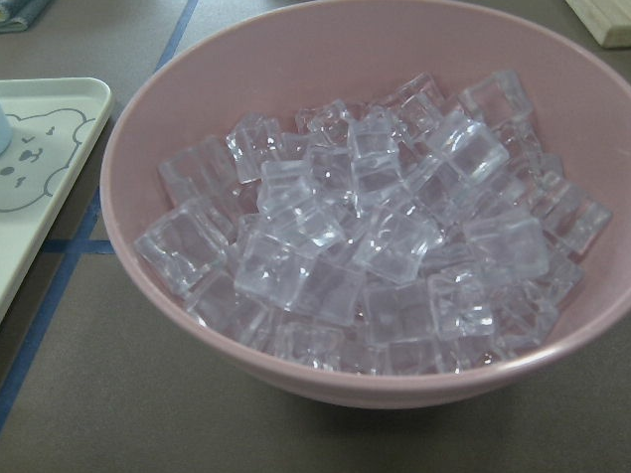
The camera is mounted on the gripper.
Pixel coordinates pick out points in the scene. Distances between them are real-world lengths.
Next, the distance between point 28,293 and point 616,358. Tell me briefly.
About 11.7 inches.

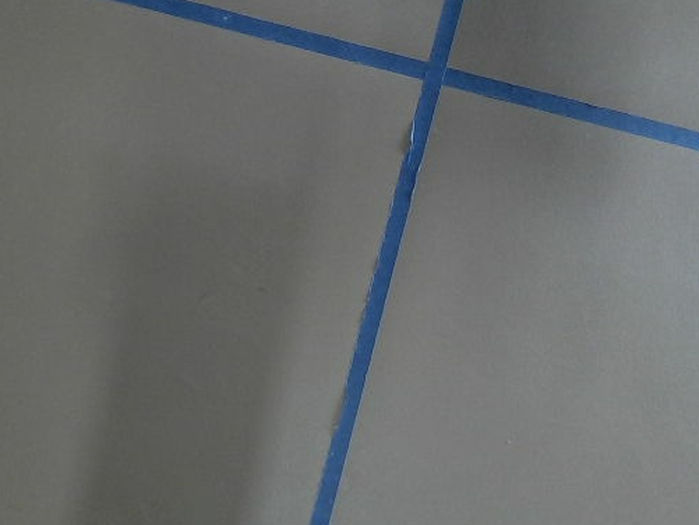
Next, the distance between point 203,360 and point 426,345. Tell me briefly.
About 4.8 inches.

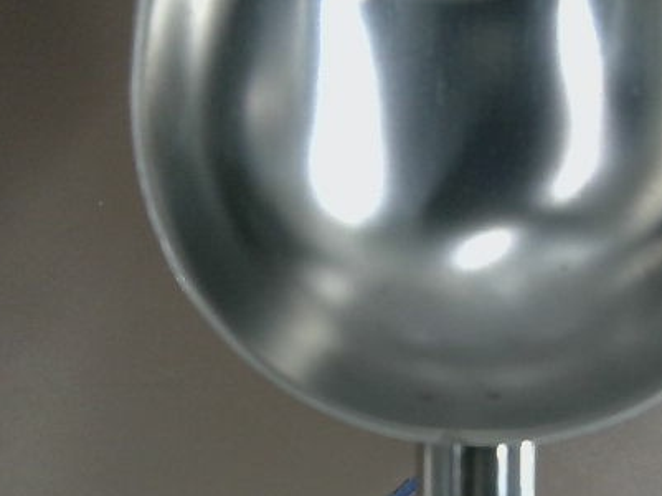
Next, the distance between point 641,143 and point 316,392. Tell me briefly.
About 2.9 inches.

